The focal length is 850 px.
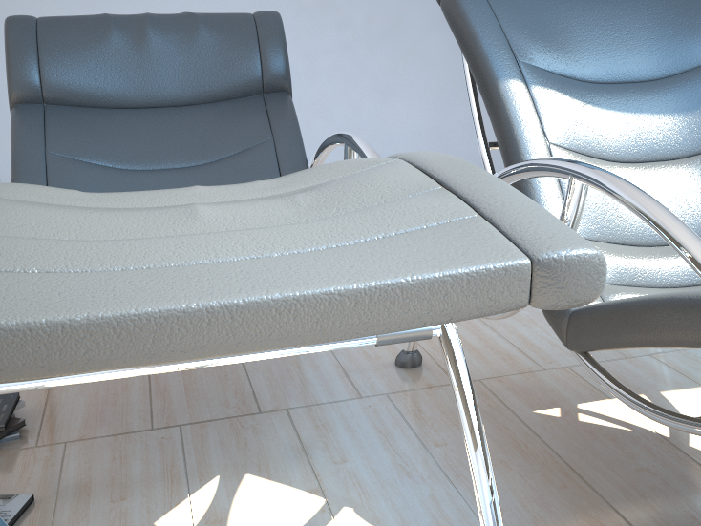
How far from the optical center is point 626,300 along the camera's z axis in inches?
50.1

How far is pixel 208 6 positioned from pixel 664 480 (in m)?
3.13

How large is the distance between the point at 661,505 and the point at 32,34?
1855 mm

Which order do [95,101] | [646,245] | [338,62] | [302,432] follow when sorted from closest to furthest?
[646,245] → [302,432] → [95,101] → [338,62]

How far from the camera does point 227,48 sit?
90.8 inches

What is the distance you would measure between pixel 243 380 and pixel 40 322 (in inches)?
66.4

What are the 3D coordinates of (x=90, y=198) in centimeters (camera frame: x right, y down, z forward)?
(-31, -8, 103)

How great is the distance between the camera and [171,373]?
7.63ft

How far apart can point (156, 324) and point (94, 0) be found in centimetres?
363

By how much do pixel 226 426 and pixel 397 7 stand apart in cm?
281

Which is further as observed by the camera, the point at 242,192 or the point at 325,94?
the point at 325,94

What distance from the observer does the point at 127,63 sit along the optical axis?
2249 millimetres

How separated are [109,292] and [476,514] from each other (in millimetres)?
1108

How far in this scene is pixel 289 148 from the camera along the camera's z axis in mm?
2095

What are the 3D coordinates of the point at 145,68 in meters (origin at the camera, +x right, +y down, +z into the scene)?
(-0.54, -0.52, 2.26)

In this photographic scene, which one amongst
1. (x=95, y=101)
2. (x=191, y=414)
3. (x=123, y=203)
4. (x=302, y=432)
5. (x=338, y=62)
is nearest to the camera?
(x=123, y=203)

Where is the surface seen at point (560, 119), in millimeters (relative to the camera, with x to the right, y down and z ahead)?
(423, -289, 1679)

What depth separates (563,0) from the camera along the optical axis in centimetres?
187

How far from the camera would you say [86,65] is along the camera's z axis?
7.28ft

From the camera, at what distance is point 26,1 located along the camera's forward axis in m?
3.80

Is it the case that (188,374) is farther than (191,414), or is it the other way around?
(188,374)

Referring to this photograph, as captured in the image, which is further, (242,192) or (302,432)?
(302,432)

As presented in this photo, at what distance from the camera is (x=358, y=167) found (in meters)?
1.09
